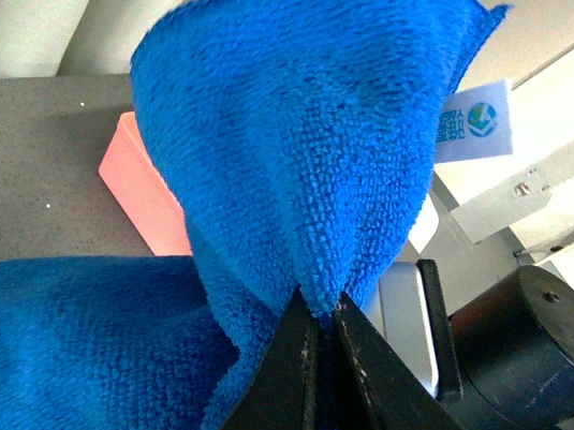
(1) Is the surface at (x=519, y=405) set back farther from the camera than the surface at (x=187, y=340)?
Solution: Yes
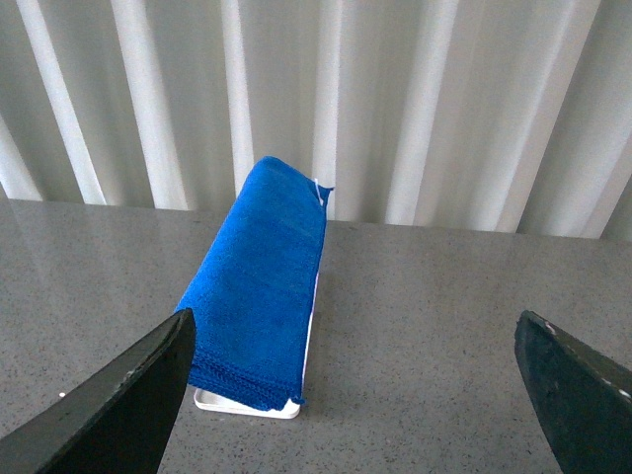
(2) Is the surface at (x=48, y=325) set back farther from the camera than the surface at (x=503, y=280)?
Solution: No
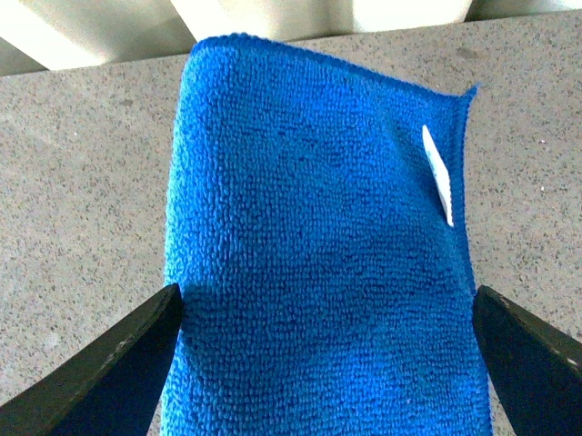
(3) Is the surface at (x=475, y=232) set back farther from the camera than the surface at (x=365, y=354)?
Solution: Yes
